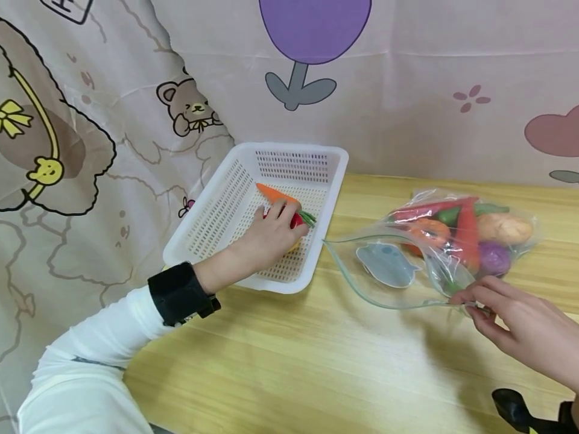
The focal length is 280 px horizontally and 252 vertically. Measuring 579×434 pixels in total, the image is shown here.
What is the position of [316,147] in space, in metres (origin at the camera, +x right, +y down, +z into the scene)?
(0.057, -0.162, 0.579)

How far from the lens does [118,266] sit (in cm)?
49.3

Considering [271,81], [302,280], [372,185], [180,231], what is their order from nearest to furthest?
1. [302,280]
2. [271,81]
3. [180,231]
4. [372,185]

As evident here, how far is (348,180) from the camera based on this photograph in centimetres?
65.2

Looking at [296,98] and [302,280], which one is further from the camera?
[296,98]

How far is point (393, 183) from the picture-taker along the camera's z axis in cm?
60.9

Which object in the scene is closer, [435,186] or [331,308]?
[331,308]

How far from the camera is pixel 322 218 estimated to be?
18.38 inches

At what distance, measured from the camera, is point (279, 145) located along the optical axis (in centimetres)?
61.0

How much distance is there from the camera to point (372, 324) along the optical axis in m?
0.44

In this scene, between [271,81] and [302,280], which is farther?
[271,81]

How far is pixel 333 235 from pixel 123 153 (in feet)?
1.34

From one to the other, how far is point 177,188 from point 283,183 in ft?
0.79

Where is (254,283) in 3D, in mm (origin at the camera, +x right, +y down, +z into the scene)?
(-55, 114, 430)

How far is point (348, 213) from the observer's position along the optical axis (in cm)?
57.6

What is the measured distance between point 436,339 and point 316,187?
39.3cm

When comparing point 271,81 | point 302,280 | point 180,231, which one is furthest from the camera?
point 180,231

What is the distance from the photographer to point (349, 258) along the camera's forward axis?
1.690ft

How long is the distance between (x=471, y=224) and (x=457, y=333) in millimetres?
193

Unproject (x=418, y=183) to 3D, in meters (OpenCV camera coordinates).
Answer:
(0.281, -0.080, 0.591)

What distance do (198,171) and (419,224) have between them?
0.50 metres

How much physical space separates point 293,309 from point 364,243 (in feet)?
0.61

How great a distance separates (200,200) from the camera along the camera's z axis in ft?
1.80
